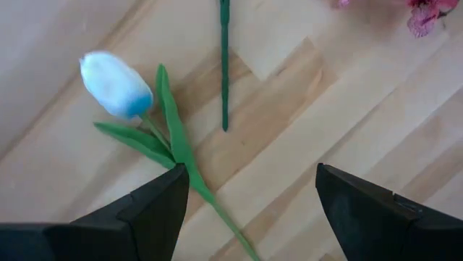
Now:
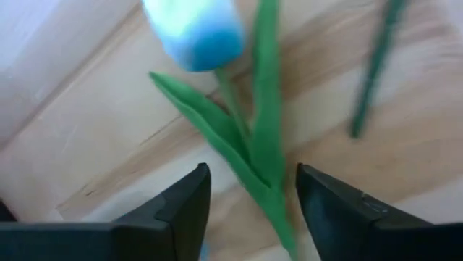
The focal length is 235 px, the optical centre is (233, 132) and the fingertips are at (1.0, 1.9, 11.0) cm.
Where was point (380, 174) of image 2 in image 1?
[243, 146]
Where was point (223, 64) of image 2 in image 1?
[145, 111]
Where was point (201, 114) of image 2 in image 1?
[138, 140]
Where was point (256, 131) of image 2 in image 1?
[172, 142]
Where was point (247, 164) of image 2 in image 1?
[174, 162]
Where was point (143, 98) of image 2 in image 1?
[89, 140]
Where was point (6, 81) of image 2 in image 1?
out of view
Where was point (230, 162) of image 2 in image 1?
[162, 163]
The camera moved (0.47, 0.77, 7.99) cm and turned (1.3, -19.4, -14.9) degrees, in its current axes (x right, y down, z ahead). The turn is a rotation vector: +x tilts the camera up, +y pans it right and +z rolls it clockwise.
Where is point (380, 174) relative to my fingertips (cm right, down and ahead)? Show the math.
Match in image 1: (243, 146)
Lens distortion: small
Corrected for the turn = (243, 146) rotated by (-1.3, 19.4, 14.9) degrees = (321, 166)
Disparity in x = 321 - 380 = -59 px
Pixels from centre = 321 - 233 = 88 px
Depth = (focal length × move right - pixels from centre × move ahead) / disparity = (235 × 0.47 - 88 × 7.99) / (-59) = (110.45 - 703.12) / (-59) = -592.67 / (-59) = 10.0 cm
Right of the camera = (x - centre x) × depth / focal length = (380 - 233) × 10.0 / 235 = 6.3 cm
Down from the camera = (y - centre y) × depth / focal length = (174 - 132) × 10.0 / 235 = 1.8 cm
Offset = (right, down, depth) - fingertips = (6.3, 1.8, 10.0) - (1.0, 1.9, 11.0) = (5.3, -0.1, -1.0) cm
Between the fingers? no
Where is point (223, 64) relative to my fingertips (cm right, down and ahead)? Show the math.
Match in image 1: (145, 111)
Lens distortion: small
Corrected for the turn = (145, 111) rotated by (-1.3, 19.4, 14.9) degrees = (235, 107)
Disparity in y = 107 - 64 = 43 px
Pixels from centre = 107 - 132 = -25 px
Depth = (focal length × move down - pixels from centre × move ahead) / disparity = (235 × 0.77 - (-25) × 7.99) / 43 = (180.95 - (-199.75)) / 43 = 380.7 / 43 = 8.9 cm
Right of the camera = (x - centre x) × depth / focal length = (223 - 233) × 8.9 / 235 = -0.4 cm
Down from the camera = (y - centre y) × depth / focal length = (64 - 132) × 8.9 / 235 = -2.6 cm
Offset = (right, down, depth) - fingertips = (-0.4, -2.6, 8.9) - (1.0, 1.9, 11.0) = (-1.4, -4.5, -2.1) cm
Between the fingers? no
